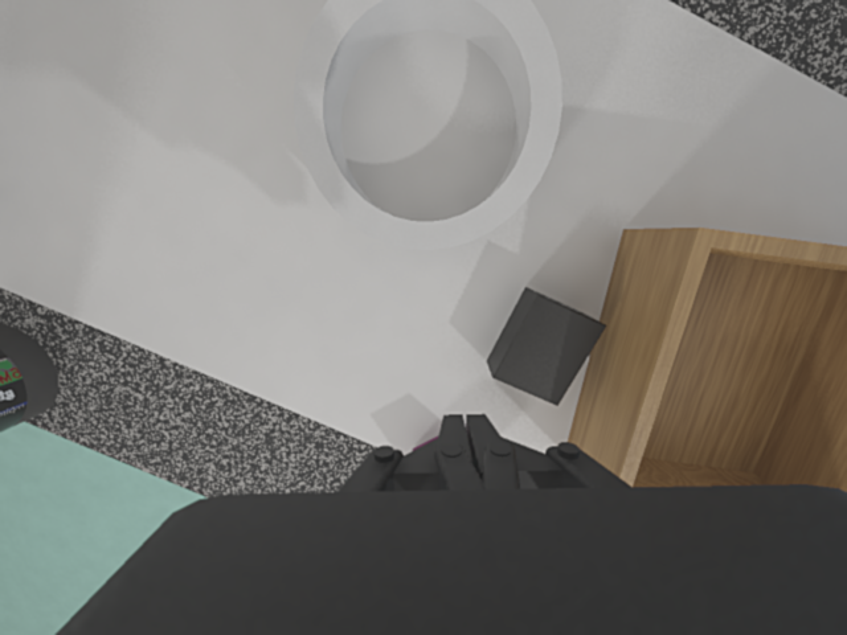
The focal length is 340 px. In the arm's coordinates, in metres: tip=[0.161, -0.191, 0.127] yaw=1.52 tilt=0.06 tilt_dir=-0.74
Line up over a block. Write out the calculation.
Block: at (543, 347)
Going straight down, the gripper lands at: (453, 350)
Gap right in the picture ≈ 0.038 m
Gap up in the picture ≈ 0.009 m
Picture right, in the arm's axes = (cos(yaw), sin(yaw)) = (cos(1.52), sin(1.52)) = (0.051, 0.999)
Picture up, in the arm's axes = (-sin(yaw), cos(yaw)) = (-0.999, 0.051)
Move = gap right × picture right + gap up × picture up = 0.038 × (0.051, 0.999) + 0.009 × (-0.999, 0.051) = (-0.007, 0.038) m
Target = tip + move = (0.161, -0.191) + (-0.007, 0.038) = (0.154, -0.153) m
Length of the move = √((-0.007)² + 0.038²) = 0.039 m
Lined up before the move (within 0.02 m)? 0.039 ≥ 0.02, so no
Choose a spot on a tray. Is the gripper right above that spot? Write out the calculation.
Tray: at (728, 365)
Going straight down, the gripper lands at: (453, 350)
Gap right in the picture ≈ 0.132 m
Gap up in the picture ≈ -0.008 m
Picture right, in the arm's axes = (cos(yaw), sin(yaw)) = (cos(1.52), sin(1.52)) = (0.051, 0.999)
Picture up, in the arm's axes = (-sin(yaw), cos(yaw)) = (-0.999, 0.051)
Move = gap right × picture right + gap up × picture up = 0.132 × (0.051, 0.999) + (-0.008) × (-0.999, 0.051) = (0.015, 0.131) m
Target = tip + move = (0.161, -0.191) + (0.015, 0.131) = (0.176, -0.060) m
Length of the move = √(0.015² + 0.131²) = 0.132 m
Lined up (within 0.02 m)? 0.132 ≥ 0.02, so no
